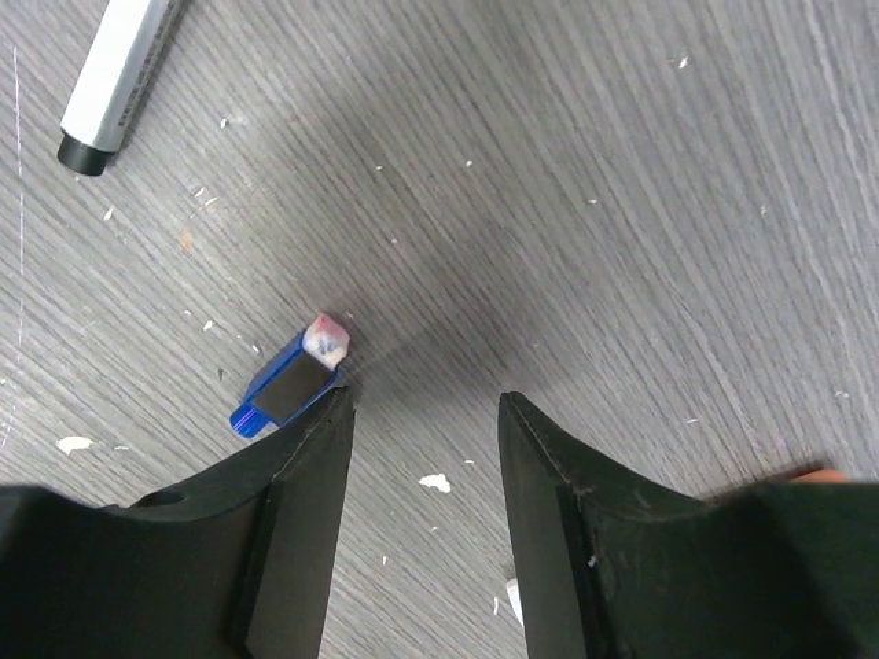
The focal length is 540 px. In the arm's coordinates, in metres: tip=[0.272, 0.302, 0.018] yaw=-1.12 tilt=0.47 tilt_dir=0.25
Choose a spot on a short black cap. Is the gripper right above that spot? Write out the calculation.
Short black cap: pixel (87, 161)
Going straight down, the gripper lands at: (422, 390)
Offset right in the picture ≈ -0.071 m
Offset up in the picture ≈ 0.065 m
Picture right, in the arm's axes = (cos(yaw), sin(yaw)) = (cos(-1.12), sin(-1.12)) = (0.436, -0.900)
Picture up, in the arm's axes = (-sin(yaw), cos(yaw)) = (0.900, 0.436)
Move = offset right × picture right + offset up × picture up = -0.071 × (0.436, -0.900) + 0.065 × (0.900, 0.436) = (0.028, 0.092) m
New position = tip + move = (0.272, 0.302) + (0.028, 0.092) = (0.300, 0.394) m
Distance to move = √(0.028² + 0.092²) = 0.096 m
Lined up (within 0.02 m)? 0.096 ≥ 0.02, so no
